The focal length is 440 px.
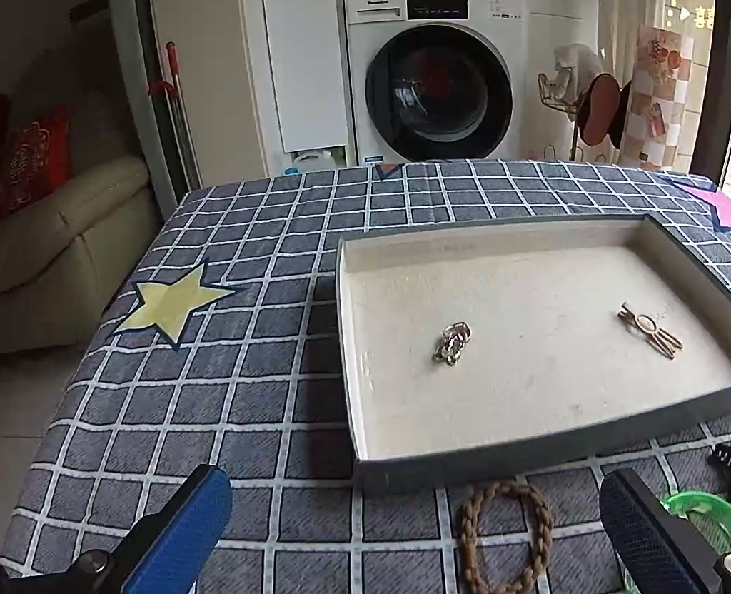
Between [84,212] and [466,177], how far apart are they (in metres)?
0.936

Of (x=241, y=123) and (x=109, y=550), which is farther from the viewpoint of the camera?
(x=241, y=123)

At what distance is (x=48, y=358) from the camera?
113.4cm

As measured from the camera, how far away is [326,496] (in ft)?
0.689

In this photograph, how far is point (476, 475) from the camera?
0.200m

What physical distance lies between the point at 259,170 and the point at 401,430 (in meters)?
1.156

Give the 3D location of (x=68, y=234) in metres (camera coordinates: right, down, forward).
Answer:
(-0.725, -0.169, 0.888)

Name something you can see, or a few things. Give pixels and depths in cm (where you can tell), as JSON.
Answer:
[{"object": "green bangle", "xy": [712, 518]}, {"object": "grey checked cloth", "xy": [266, 368], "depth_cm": 29.2}, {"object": "shallow tray", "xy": [552, 461], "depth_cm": 20.1}, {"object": "sofa", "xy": [45, 254], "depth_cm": 88.8}, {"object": "gold hair clip", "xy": [649, 328], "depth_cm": 27.1}, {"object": "braided brown bracelet", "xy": [505, 540]}]

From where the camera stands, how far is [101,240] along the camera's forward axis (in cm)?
102.3

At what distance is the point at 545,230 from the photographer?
14.14 inches

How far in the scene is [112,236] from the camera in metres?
1.075

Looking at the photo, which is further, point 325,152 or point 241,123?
point 325,152

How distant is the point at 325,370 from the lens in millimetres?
284

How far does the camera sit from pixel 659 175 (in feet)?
1.682

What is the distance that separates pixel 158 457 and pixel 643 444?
0.960 ft

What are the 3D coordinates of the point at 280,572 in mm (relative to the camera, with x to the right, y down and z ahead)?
(-44, 129, 177)

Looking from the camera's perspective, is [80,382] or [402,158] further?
[402,158]

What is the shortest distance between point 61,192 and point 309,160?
0.891 meters
